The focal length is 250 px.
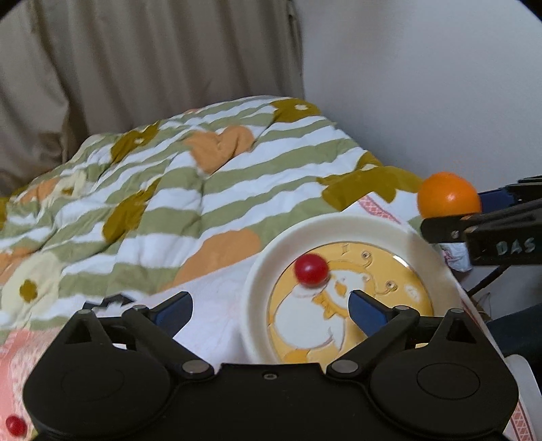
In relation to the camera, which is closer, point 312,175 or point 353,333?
point 353,333

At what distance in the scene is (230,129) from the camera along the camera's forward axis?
76.6 cm

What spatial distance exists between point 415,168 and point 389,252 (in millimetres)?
625

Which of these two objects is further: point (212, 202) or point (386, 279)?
point (212, 202)

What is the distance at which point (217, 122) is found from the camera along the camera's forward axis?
890mm

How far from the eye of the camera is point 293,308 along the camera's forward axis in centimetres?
22.6

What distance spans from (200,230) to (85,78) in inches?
38.18

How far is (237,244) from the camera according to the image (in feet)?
1.528

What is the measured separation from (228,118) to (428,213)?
0.907m

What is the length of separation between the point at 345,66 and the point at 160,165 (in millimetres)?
756

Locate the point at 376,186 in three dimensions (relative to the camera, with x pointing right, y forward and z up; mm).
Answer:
(204, 460, 98)

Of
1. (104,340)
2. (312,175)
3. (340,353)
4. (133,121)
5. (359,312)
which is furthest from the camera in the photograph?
(133,121)

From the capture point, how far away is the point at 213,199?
0.630 m

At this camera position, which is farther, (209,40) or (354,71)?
(209,40)

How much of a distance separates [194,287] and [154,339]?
211 millimetres

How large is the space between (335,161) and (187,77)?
2.835 ft

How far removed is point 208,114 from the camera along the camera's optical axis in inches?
37.32

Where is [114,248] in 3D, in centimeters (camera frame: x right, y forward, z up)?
(-39.2, 54.3, -2.8)

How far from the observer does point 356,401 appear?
48 mm

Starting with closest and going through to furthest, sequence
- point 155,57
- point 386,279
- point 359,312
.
point 359,312 → point 386,279 → point 155,57

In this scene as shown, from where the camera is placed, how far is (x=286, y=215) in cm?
49.6

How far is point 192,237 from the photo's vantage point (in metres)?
0.535

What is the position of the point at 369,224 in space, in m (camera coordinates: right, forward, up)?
(0.103, 0.255, 0.014)
